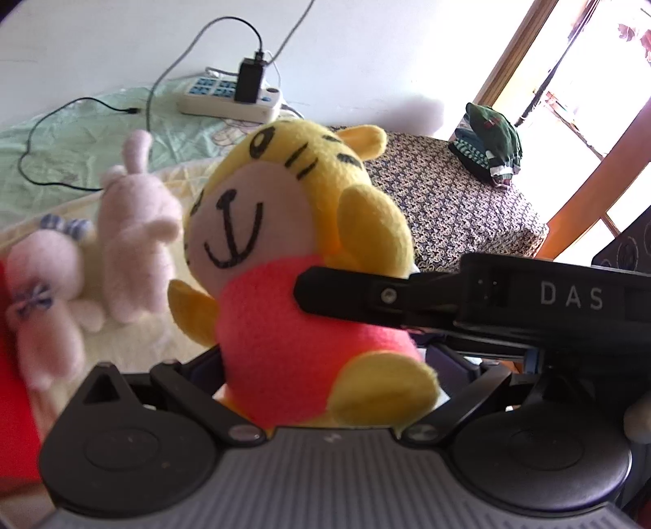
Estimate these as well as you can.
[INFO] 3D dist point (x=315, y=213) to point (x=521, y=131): 152.0 cm
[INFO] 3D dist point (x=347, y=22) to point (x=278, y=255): 68.9 cm
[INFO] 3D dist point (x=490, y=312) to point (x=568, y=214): 125.9 cm
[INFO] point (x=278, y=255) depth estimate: 11.4 cm
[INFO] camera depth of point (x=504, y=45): 77.1 cm
